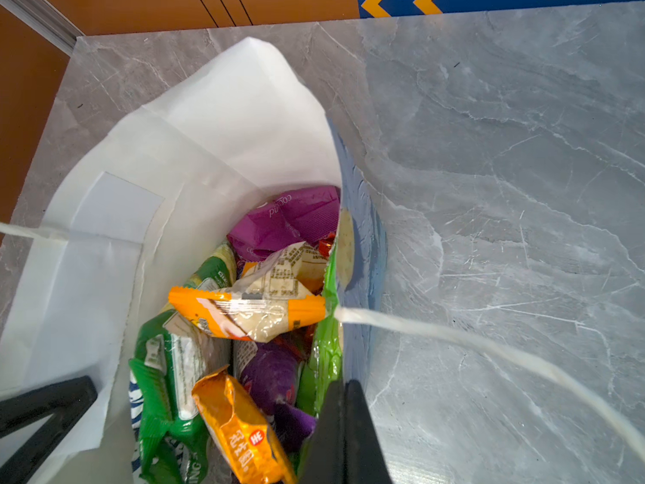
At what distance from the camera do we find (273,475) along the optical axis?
13.7cm

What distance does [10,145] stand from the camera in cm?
57.1

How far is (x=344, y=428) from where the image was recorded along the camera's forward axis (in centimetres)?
7.3

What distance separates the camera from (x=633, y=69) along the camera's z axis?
0.335 metres

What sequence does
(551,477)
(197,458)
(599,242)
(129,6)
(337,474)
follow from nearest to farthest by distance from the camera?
(337,474) < (197,458) < (551,477) < (599,242) < (129,6)

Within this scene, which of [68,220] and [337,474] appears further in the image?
[68,220]

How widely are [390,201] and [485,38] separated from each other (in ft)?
0.888

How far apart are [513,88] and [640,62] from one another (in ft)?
0.503

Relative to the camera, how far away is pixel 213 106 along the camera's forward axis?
0.531 feet

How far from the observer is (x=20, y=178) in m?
0.582

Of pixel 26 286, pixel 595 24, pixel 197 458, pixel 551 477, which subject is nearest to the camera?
pixel 26 286

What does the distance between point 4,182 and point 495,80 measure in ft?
2.765

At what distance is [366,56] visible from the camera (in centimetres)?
43.9

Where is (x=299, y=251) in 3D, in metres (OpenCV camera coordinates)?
(-0.013, 0.005, 0.176)

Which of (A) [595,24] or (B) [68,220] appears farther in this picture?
(A) [595,24]

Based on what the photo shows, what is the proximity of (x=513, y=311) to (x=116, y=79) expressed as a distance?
74.7cm

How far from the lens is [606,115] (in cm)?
33.3

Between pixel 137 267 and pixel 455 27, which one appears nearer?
pixel 137 267

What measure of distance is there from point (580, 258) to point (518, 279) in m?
0.072

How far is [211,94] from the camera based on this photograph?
0.510ft

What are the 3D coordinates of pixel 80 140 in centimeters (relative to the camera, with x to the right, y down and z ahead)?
(-43.7, -17.4, 55.6)

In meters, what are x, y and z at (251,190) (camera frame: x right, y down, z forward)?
(-0.057, -0.040, 0.239)

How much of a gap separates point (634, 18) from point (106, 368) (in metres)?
0.659
